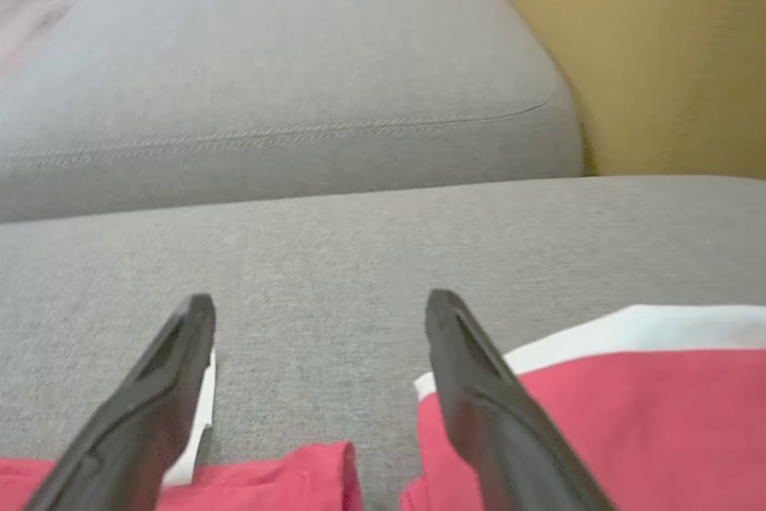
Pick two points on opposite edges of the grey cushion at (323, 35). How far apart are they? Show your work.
Actual size ≈ 48.8 cm
Edges: (30, 59), (521, 19)
Size in the image = √((521 - 30)² + (59 - 19)²) = 493 px
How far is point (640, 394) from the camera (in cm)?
14.3
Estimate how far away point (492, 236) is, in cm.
26.1
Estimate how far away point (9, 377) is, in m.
0.206
